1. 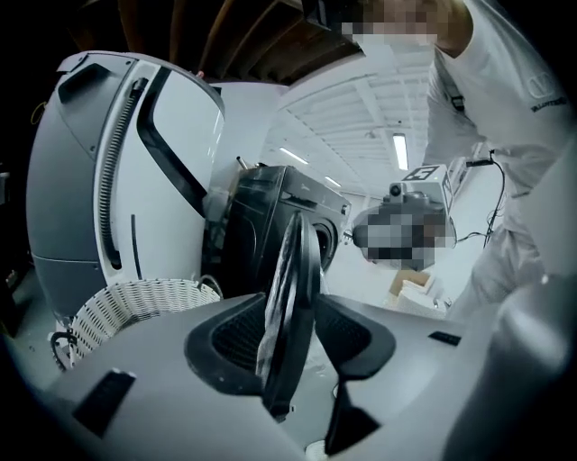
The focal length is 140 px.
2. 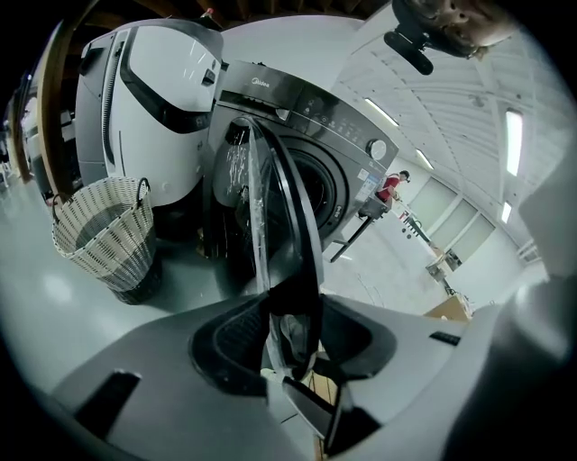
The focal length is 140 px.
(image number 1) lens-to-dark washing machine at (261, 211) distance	0.54 m.
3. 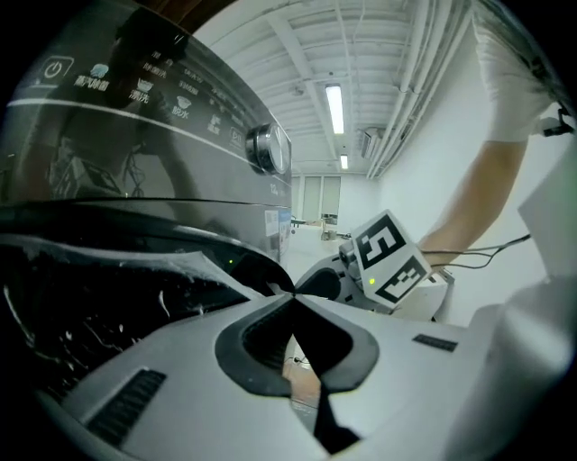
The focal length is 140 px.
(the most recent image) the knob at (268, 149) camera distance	0.13 m.
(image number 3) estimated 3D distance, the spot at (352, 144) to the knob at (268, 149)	3.90 m.
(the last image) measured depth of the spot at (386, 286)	0.11 m.
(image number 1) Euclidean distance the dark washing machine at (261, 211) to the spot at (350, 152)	3.71 m.
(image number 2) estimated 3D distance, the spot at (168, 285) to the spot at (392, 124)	5.13 m.
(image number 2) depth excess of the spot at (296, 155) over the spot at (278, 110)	0.09 m.
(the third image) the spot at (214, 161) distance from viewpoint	0.09 m.
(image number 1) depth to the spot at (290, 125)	2.70 m.
